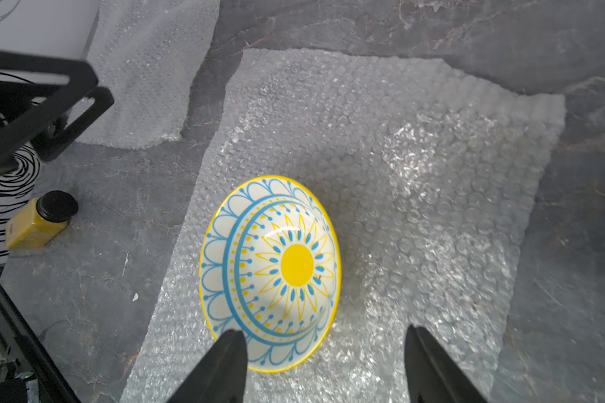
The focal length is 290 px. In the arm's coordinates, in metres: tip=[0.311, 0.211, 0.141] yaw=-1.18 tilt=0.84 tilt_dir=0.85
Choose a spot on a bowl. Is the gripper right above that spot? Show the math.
Bowl: pixel (270, 266)
Spot straight below the gripper: (408, 299)
Offset right in the picture: about -0.107 m
Offset up in the picture: about 0.020 m
Picture right, in the arm's axes = (cos(yaw), sin(yaw)) = (cos(-1.18), sin(-1.18)) = (0.381, -0.925)
Picture up, in the arm's axes = (-sin(yaw), cos(yaw)) = (0.925, 0.381)
Move = offset right * picture right + offset up * picture up = -0.107 * (0.381, -0.925) + 0.020 * (0.925, 0.381) = (-0.022, 0.107) m
Goal = tip + move = (0.311, 0.211) + (-0.022, 0.107) = (0.289, 0.318) m
Distance to move = sqrt((-0.022)^2 + 0.107^2) = 0.109 m
Lined up (within 0.02 m)? 0.109 >= 0.02, so no
